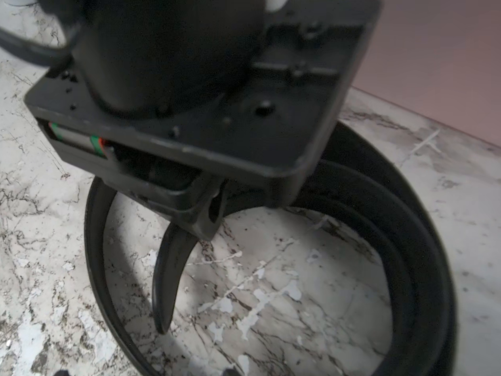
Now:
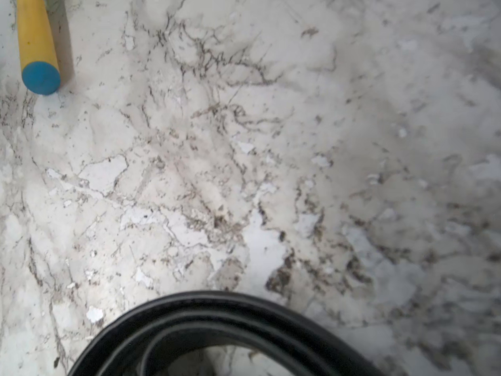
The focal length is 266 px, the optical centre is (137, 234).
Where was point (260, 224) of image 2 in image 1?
[30, 320]
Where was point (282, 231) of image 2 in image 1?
[43, 323]
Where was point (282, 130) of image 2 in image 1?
[46, 246]
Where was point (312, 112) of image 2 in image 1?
[64, 232]
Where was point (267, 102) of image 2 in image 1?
[38, 227]
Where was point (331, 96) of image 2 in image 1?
[75, 219]
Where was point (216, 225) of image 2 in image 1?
[0, 328]
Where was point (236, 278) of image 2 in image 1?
[12, 368]
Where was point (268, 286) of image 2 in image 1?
[33, 369]
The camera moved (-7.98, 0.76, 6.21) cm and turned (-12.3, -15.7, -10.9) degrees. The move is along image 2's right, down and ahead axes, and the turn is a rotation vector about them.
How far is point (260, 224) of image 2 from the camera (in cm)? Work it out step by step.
Match in image 1: (30, 320)
Lens distortion: small, but non-square pixels can throw off triangulation
Depth ≈ 12.1 cm
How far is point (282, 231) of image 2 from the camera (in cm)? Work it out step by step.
Match in image 1: (43, 323)
Lens distortion: small, but non-square pixels can throw off triangulation
Depth ≈ 11.7 cm
